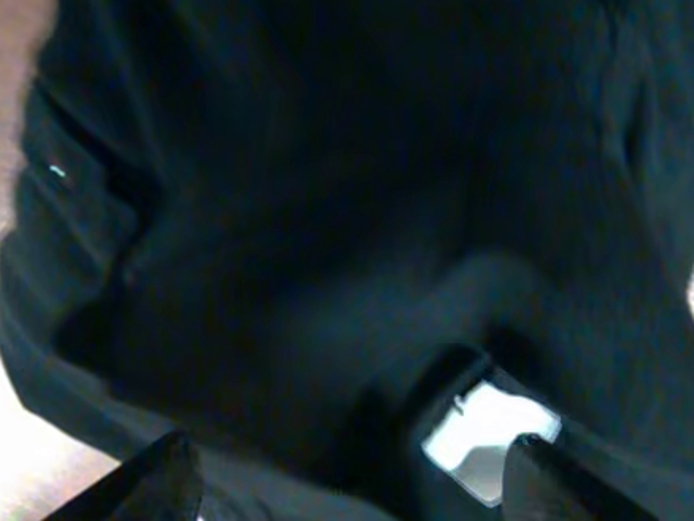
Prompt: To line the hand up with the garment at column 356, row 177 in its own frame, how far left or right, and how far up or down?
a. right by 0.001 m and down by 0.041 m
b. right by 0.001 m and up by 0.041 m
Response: b. right by 0.001 m and up by 0.041 m

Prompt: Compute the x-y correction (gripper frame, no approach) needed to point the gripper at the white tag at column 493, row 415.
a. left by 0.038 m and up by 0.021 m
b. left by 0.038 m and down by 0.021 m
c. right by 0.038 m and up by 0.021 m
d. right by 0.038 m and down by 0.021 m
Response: d. right by 0.038 m and down by 0.021 m

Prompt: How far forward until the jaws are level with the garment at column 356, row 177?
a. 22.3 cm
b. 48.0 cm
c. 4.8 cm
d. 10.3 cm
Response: c. 4.8 cm

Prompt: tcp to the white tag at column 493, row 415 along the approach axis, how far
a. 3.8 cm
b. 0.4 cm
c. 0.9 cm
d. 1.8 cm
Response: a. 3.8 cm

